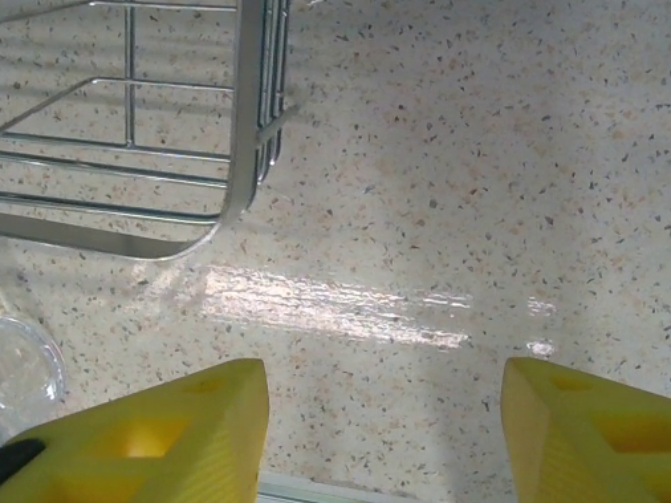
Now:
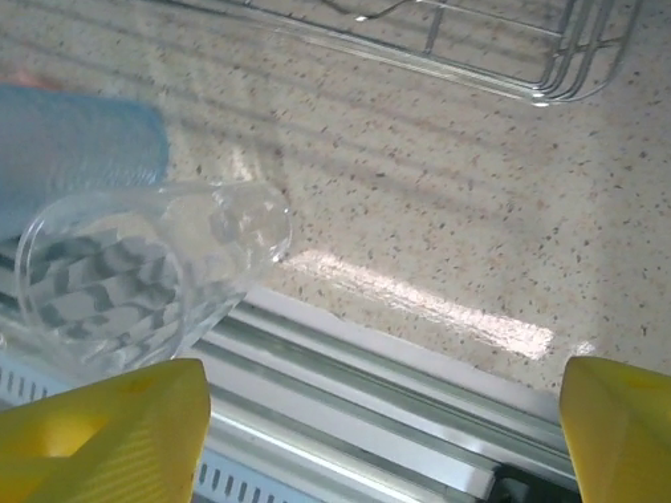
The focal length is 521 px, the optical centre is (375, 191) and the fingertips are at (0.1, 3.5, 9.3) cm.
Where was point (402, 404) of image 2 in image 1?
out of view
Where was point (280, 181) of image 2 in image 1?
[33, 309]
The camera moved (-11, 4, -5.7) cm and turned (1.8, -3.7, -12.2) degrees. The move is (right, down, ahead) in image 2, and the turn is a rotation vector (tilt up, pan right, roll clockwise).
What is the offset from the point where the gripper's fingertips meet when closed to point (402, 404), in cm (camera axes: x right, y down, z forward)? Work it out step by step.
Same point in image 1: out of view, so can't triangulate
Estimated depth ≈ 33.5 cm
Right of the camera = (x - centre x) * depth / focal length = (402 - 375) * 33.5 / 521 = 1.7 cm
Down from the camera = (y - centre y) * depth / focal length = (404 - 191) * 33.5 / 521 = 13.7 cm
From the fingertips = (right, down, depth) - fingertips = (1.7, 13.7, 33.5) - (0.1, 3.5, 9.3) = (1.6, 10.2, 24.2) cm
Between the fingers? no
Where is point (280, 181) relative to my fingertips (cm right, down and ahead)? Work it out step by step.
Same point in image 1: (33, 309)
Lens distortion: small
Without the rotation = (33, 309) rotated by (-1.8, 3.7, 12.2) degrees = (59, 252)
Parallax in x = 59 - 280 = -221 px
Pixels from centre = 59 - 375 = -316 px
Depth = (focal length * move right - pixels from centre * move ahead) / parallax = (521 * (-11) - (-316) * (-5.7)) / (-221) = (-5731 - 1801.2) / (-221) = -7532.2 / (-221) = 34.1 cm
Right of the camera = (x - centre x) * depth / focal length = (280 - 375) * 34.1 / 521 = -6.2 cm
Down from the camera = (y - centre y) * depth / focal length = (181 - 191) * 34.1 / 521 = -0.7 cm
From the fingertips = (right, down, depth) - fingertips = (-6.2, -0.7, 34.1) - (0.1, 3.5, 9.3) = (-6.3, -4.2, 24.8) cm
Between the fingers? no
